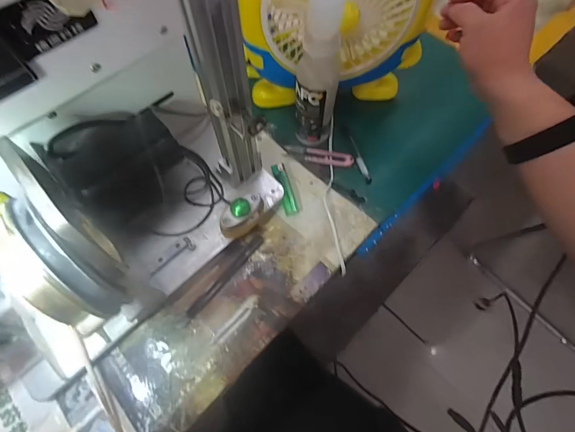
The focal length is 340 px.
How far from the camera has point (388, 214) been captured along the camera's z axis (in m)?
0.438

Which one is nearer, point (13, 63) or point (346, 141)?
point (13, 63)

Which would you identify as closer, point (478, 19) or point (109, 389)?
point (478, 19)

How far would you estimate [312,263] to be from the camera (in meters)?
0.421

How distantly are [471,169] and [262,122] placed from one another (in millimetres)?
1029

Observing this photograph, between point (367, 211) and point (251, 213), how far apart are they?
0.498 feet

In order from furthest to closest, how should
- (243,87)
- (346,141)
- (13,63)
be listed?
(346,141) → (243,87) → (13,63)

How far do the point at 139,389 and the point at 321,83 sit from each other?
391 mm

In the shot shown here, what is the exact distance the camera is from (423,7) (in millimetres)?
400

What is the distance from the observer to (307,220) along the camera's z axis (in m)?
0.443

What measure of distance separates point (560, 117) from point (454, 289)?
3.132 feet

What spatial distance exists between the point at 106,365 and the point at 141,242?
0.136m

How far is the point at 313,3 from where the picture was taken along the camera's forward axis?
0.305 metres

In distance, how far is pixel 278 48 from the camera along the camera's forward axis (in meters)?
0.417

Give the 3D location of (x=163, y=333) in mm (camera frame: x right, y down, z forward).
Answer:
(-141, 132, 396)

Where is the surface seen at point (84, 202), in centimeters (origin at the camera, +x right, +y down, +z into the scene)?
(-20.2, -1.5, 33.5)

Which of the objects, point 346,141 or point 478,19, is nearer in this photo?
point 478,19

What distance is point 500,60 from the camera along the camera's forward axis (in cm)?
33.3

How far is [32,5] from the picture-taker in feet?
0.715

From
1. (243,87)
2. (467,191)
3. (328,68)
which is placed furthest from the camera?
(467,191)

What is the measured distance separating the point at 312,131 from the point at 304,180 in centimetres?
6.9

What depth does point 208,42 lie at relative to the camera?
244 mm

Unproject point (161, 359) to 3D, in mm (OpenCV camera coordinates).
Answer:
(-139, 156, 384)
